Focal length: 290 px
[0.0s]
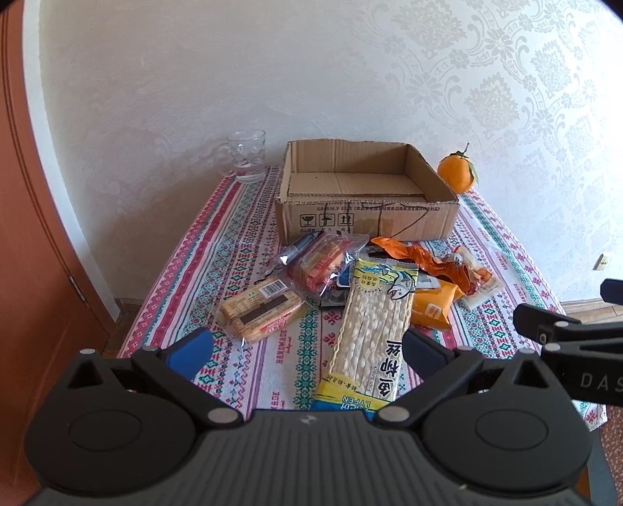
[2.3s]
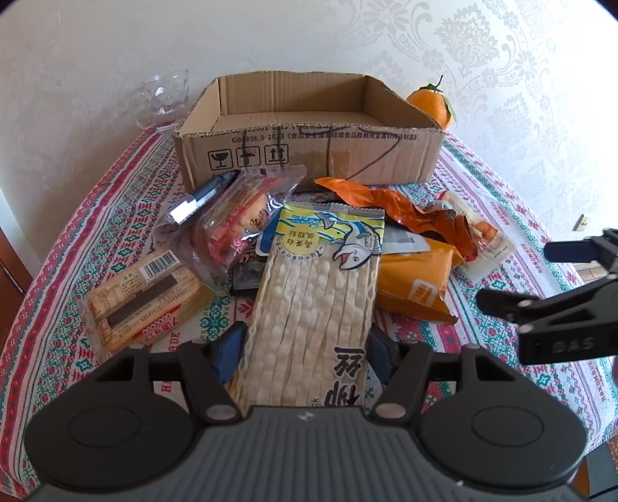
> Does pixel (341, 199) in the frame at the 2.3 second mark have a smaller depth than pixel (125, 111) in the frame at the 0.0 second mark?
yep
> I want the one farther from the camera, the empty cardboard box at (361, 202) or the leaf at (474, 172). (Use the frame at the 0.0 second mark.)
the leaf
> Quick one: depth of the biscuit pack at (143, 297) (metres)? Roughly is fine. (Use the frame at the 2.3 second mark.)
0.16 metres
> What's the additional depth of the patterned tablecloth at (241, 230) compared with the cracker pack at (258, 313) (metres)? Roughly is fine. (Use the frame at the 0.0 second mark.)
0.15 metres
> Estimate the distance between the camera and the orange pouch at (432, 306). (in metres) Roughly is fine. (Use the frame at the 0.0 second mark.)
0.27 metres
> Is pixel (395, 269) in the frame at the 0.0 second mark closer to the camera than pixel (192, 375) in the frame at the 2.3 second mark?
nope
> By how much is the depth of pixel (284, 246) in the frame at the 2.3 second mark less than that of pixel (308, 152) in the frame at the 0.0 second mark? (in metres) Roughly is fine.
0.39 metres
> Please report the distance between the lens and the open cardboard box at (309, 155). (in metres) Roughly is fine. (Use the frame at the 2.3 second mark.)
0.24 metres
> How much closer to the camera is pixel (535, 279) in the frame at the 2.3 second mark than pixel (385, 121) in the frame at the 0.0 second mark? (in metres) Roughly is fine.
0.35 metres
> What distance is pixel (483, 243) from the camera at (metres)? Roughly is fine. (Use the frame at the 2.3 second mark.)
0.21 metres
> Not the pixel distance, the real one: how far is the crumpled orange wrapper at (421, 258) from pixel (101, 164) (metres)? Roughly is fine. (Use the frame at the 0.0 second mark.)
0.79 metres
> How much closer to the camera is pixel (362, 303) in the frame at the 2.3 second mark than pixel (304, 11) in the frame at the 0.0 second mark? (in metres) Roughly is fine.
0.26 metres
